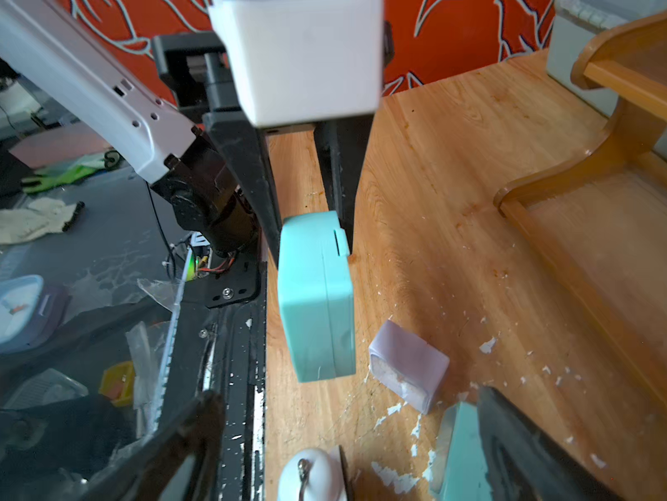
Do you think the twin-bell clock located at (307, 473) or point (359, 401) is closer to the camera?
twin-bell clock located at (307, 473)

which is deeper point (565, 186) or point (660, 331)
point (565, 186)

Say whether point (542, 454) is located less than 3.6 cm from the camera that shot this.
nope

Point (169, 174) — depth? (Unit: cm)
29.6

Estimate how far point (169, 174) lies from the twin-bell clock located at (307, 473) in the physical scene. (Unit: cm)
27.8

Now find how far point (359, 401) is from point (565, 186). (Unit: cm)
34.3

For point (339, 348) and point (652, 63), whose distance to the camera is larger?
point (652, 63)

